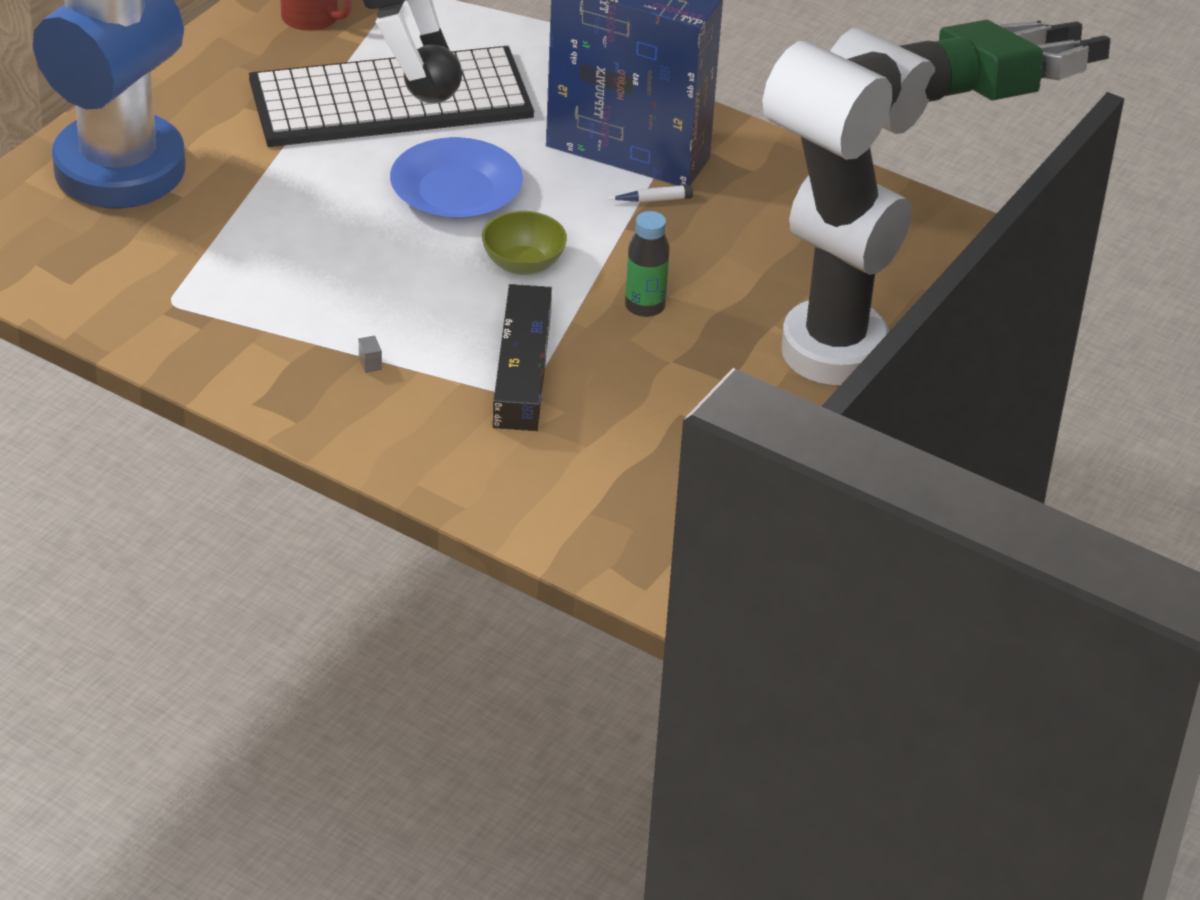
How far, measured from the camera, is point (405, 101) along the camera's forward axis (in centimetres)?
322.8

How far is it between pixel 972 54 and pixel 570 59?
43.1 centimetres

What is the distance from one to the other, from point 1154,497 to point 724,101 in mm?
1047

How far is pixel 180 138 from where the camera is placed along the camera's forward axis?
3131 mm

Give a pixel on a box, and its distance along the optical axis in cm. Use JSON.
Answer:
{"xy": [522, 358], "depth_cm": 287.7}

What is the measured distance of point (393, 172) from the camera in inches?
123.01

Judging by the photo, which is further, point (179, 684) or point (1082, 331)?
point (1082, 331)

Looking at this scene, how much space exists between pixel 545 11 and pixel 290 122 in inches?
62.50

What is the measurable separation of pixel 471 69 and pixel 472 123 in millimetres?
88

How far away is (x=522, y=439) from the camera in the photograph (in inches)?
111.91

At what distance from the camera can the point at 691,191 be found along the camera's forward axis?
3.135 metres

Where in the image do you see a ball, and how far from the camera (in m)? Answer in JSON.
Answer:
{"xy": [440, 73], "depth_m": 2.766}

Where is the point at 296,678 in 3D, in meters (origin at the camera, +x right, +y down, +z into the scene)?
(-0.377, 0.284, 3.589)

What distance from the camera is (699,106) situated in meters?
3.101

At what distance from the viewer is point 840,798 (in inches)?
79.23

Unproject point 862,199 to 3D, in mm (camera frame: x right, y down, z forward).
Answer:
(252, -240, 2774)

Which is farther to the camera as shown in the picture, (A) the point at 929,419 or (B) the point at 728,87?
(B) the point at 728,87

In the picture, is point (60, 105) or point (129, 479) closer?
point (129, 479)

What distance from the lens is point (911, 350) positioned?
106.39 inches
